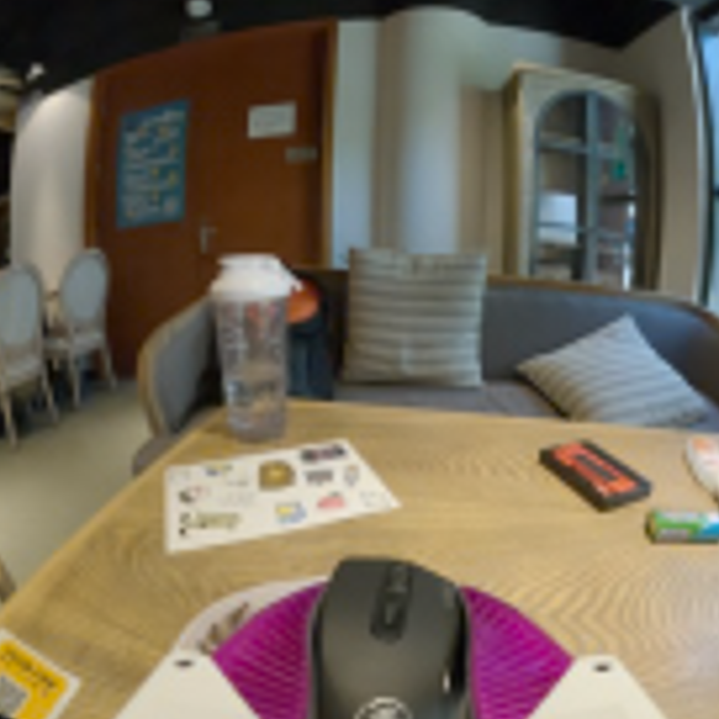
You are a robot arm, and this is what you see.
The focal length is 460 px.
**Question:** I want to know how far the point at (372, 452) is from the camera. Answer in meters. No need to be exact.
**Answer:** 0.53

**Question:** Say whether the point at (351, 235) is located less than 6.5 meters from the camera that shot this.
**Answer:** yes

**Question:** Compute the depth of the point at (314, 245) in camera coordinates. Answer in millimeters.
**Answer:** 2986

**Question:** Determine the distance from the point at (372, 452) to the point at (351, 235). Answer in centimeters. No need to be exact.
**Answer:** 248

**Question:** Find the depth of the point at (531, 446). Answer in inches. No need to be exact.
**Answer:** 21

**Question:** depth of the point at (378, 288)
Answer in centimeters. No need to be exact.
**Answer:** 141

